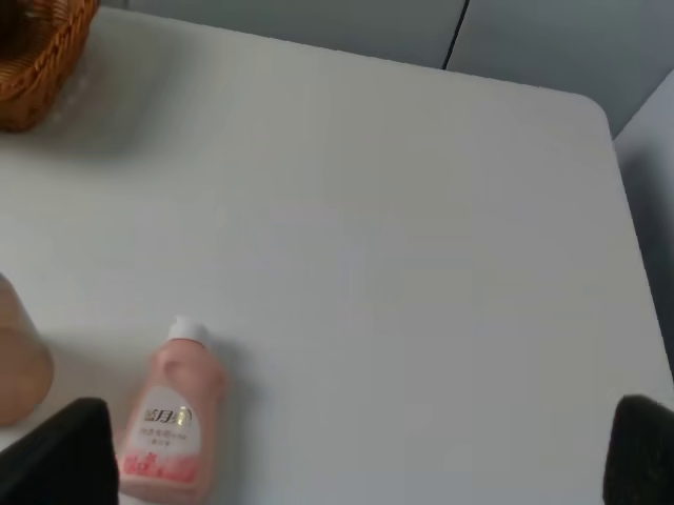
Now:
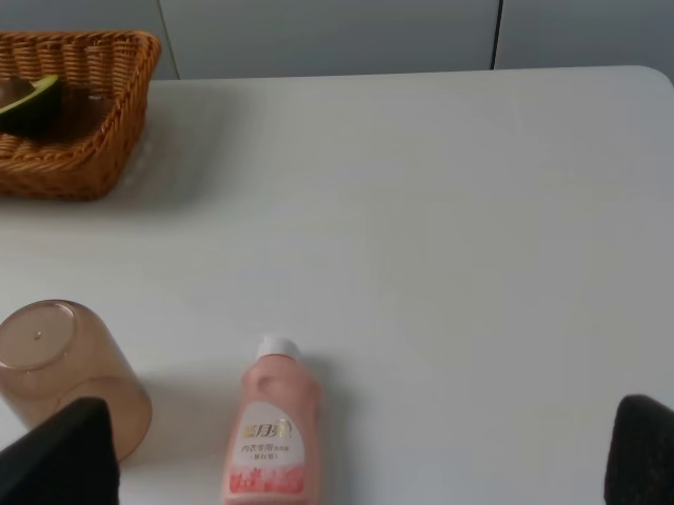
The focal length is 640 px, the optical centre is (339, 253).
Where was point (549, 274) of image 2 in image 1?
[457, 293]
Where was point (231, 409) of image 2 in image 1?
[133, 383]
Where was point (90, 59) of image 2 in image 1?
out of view
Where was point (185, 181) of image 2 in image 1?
[118, 129]
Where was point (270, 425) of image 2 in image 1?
[170, 412]
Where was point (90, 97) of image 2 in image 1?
[26, 13]
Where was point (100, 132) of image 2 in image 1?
[33, 68]
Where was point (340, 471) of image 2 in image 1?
[231, 459]
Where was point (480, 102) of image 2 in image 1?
[427, 103]
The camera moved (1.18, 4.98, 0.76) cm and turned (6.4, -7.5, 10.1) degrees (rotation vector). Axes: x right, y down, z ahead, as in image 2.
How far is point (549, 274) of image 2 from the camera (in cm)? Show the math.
In image 1: (457, 293)
Lens distortion: small
Without the rotation = (457, 293) rotated by (-6.4, 7.5, -10.1) degrees = (560, 338)
Shift in y = 338 - 274 = 64 px
Pixels from centre = 338 - 253 = 85 px
Depth = (focal length * move down - pixels from centre * move ahead) / shift = (640 * 4.98 - 85 * 0.76) / 64 = (3187.2 - 64.6) / 64 = 3122.6 / 64 = 48.8 cm
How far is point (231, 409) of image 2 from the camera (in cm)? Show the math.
In image 1: (133, 383)
Lens distortion: small
Without the rotation = (133, 383) rotated by (-6.4, 7.5, -10.1) degrees = (249, 481)
Shift in y = 481 - 409 = 72 px
Pixels from centre = 481 - 253 = 228 px
Depth = (focal length * move down - pixels from centre * move ahead) / shift = (640 * 4.98 - 228 * 0.76) / 72 = (3187.2 - 173.28) / 72 = 3013.92 / 72 = 41.9 cm
